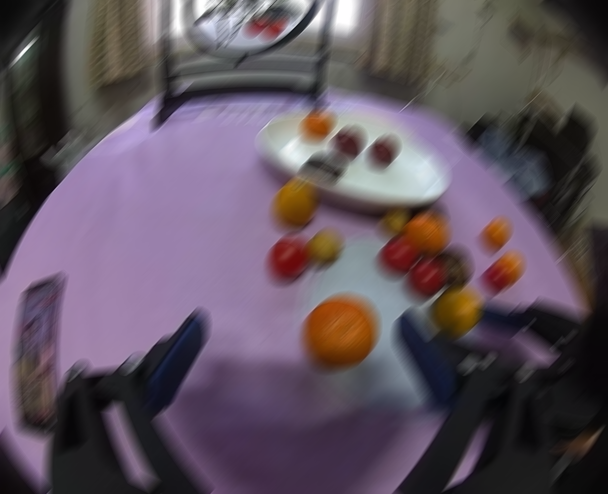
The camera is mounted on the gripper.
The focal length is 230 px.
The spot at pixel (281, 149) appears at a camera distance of 292 mm.
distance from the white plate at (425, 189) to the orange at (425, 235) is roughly 124 mm
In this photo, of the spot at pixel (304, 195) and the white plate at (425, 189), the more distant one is the white plate at (425, 189).
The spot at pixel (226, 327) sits 148 mm from the camera.
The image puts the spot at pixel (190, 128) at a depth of 342 mm.
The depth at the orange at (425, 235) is 183 mm.
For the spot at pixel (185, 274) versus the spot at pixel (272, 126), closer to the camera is the spot at pixel (185, 274).
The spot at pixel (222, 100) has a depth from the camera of 439 mm.
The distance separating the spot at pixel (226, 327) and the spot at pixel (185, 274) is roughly 57 mm.
